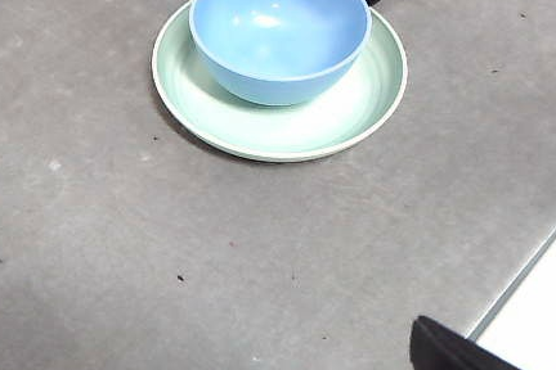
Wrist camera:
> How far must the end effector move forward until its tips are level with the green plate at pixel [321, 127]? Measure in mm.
around 327mm
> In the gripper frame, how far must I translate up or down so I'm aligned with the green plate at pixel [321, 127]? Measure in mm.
down 35mm
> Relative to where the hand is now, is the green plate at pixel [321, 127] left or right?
right
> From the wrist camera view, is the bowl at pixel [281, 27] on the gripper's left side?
no
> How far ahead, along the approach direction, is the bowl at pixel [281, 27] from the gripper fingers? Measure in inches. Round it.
around 16in
